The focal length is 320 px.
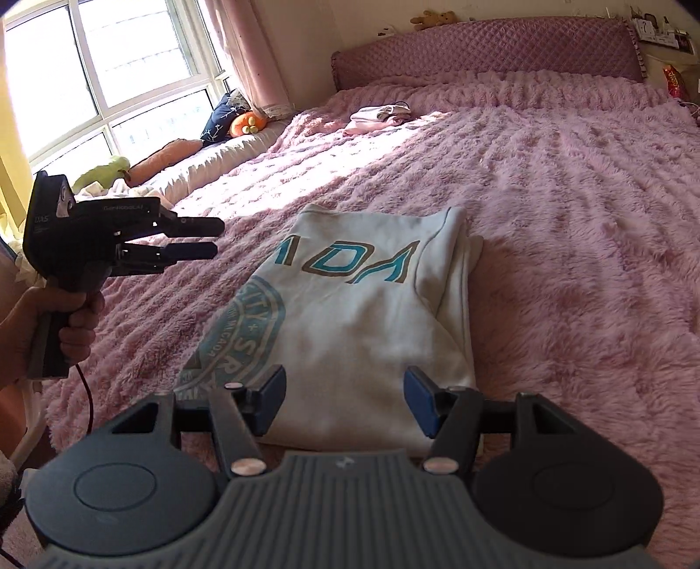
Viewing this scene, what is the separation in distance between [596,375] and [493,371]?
0.255ft

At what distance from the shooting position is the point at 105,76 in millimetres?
1293

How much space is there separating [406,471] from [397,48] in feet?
7.548

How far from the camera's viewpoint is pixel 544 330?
0.218 meters

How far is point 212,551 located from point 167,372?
35.4 centimetres

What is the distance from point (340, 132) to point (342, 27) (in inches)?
54.90

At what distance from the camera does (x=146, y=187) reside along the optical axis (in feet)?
3.666

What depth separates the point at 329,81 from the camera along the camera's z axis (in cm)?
194.0

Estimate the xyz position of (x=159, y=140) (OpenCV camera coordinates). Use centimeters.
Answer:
(-124.2, -104.2, 176.8)

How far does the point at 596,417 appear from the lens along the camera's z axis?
0.486ft

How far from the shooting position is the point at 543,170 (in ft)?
1.497

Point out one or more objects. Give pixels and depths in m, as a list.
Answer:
- shaggy pink blanket (568, 219): 0.323 m
- quilted mauve headboard (481, 62): 1.403 m

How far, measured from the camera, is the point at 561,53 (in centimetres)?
109.6

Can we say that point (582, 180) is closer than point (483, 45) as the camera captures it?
Yes

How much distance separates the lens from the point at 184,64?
1754 millimetres

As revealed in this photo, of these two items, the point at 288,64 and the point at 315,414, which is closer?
the point at 315,414

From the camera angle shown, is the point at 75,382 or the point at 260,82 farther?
the point at 260,82

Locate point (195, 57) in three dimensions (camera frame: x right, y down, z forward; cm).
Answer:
(-110.0, -175.7, 175.5)
